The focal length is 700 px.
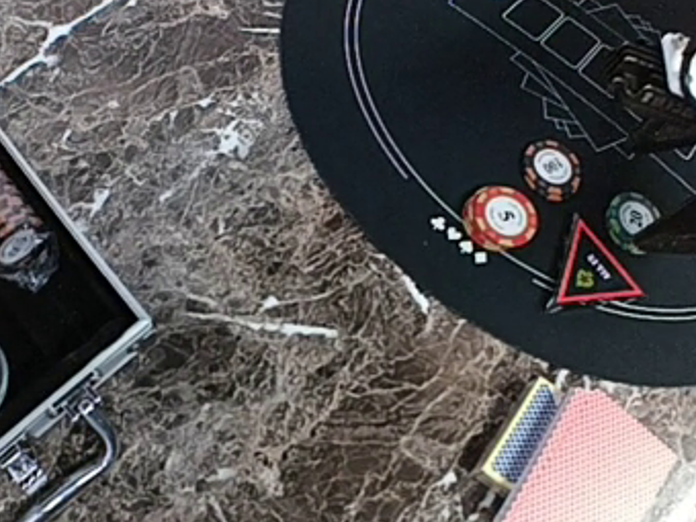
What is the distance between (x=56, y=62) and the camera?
1.467 feet

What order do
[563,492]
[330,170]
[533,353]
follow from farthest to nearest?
[330,170], [533,353], [563,492]

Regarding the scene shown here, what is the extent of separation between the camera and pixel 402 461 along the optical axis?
0.367 metres

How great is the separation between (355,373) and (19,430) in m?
0.182

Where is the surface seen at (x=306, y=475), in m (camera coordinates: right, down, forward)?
(-0.022, 0.113, 0.357)

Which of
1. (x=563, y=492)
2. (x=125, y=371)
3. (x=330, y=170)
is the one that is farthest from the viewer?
(x=330, y=170)

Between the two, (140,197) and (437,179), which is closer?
(140,197)

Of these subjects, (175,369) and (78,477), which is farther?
(175,369)

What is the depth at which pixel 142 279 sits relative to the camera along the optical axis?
0.391 meters

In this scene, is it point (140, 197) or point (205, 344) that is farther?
point (140, 197)

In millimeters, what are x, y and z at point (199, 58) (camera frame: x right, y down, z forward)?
(-99, -139, 460)

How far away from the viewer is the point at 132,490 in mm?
343

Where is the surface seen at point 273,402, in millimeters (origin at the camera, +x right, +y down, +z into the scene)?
(-40, 76, 372)

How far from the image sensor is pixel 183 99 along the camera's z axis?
1.457ft

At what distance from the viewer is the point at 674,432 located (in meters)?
0.392

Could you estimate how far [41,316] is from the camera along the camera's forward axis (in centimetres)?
36.1

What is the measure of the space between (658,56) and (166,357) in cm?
30.2

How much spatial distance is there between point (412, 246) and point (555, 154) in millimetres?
123

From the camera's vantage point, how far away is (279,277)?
0.401m

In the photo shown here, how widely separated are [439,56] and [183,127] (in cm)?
18.4

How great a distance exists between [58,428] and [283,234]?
0.170 metres

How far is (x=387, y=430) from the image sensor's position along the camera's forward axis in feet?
1.222

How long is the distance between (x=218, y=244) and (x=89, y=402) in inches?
4.66
